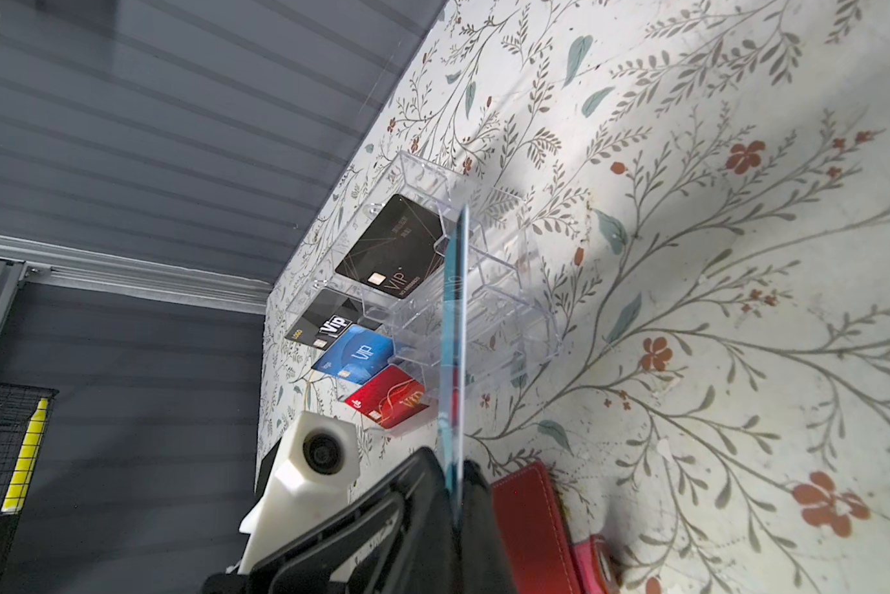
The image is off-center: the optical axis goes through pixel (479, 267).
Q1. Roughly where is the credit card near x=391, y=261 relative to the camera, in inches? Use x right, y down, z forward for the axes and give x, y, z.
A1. (-1.8, -0.1, 11.0)

